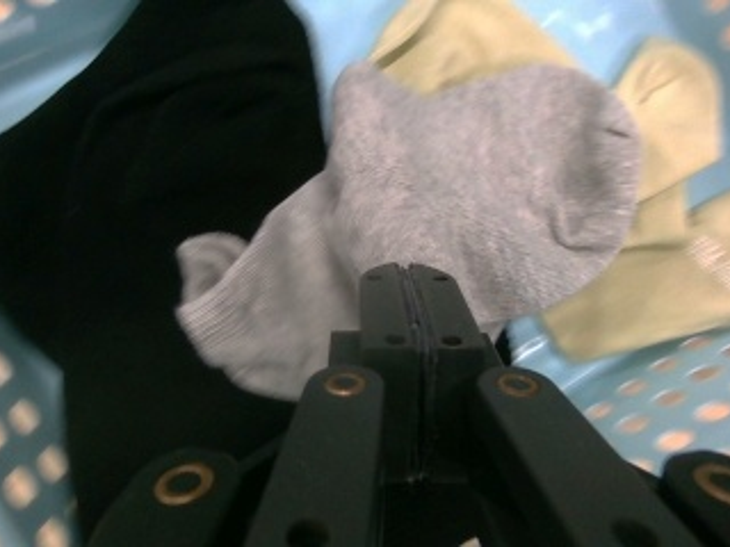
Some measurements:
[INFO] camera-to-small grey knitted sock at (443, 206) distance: 13.9cm
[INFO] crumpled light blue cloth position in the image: not in the image
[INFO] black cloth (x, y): (156, 229)
